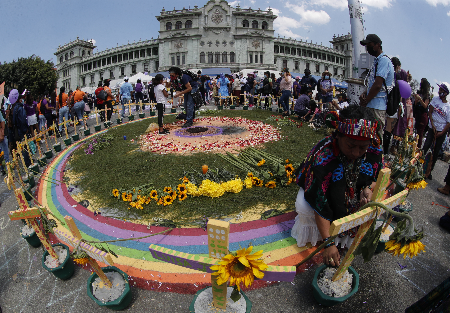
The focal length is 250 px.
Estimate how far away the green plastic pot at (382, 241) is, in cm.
270.1
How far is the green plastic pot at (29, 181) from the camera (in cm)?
498.8
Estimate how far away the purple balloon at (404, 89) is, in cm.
429.7
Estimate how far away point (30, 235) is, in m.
3.119
